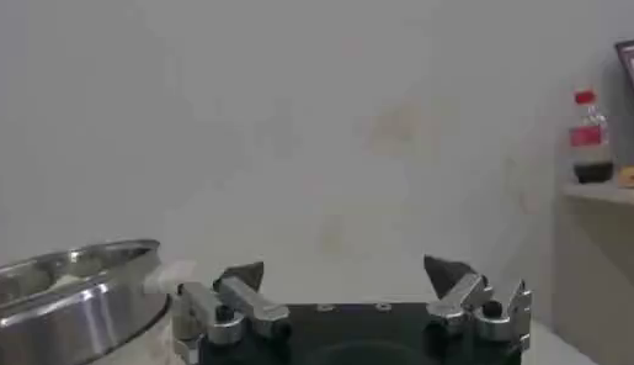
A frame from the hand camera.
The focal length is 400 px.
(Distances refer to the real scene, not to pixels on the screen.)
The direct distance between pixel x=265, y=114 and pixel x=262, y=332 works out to 61.7 cm.
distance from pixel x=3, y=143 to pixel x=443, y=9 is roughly 79.9 cm
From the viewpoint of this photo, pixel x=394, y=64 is 73.6 cm away.
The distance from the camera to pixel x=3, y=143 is 65.6 cm.
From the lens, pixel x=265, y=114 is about 71.5 cm away.
